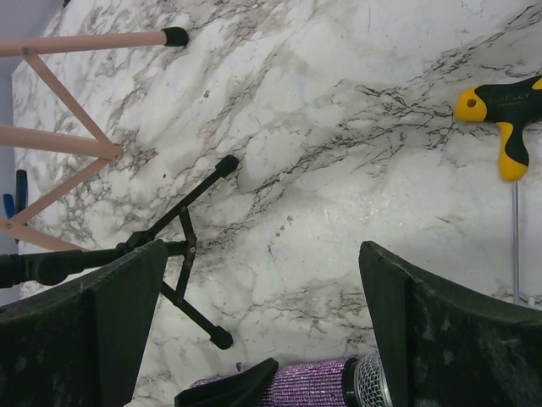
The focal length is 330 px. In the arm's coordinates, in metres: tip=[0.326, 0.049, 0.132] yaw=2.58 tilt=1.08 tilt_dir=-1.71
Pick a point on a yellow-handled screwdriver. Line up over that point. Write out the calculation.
Yellow-handled screwdriver: at (512, 105)
Spot straight below the gripper: (367, 240)
Error right in the picture ≈ 0.092 m
Error up in the picture ≈ 0.075 m
Picture right, in the arm's axes = (cos(yaw), sin(yaw)) = (cos(2.58), sin(2.58)) = (-0.846, 0.533)
Picture up, in the arm's axes = (-sin(yaw), cos(yaw)) = (-0.533, -0.846)
Move = error right * picture right + error up * picture up = 0.092 * (-0.846, 0.533) + 0.075 * (-0.533, -0.846) = (-0.118, -0.014) m
New position = tip + move = (0.326, 0.049) + (-0.118, -0.014) = (0.208, 0.035) m
Length of the move = sqrt((-0.118)^2 + (-0.014)^2) = 0.119 m
Lined up before the move (within 0.02 m)? 0.119 >= 0.02, so no
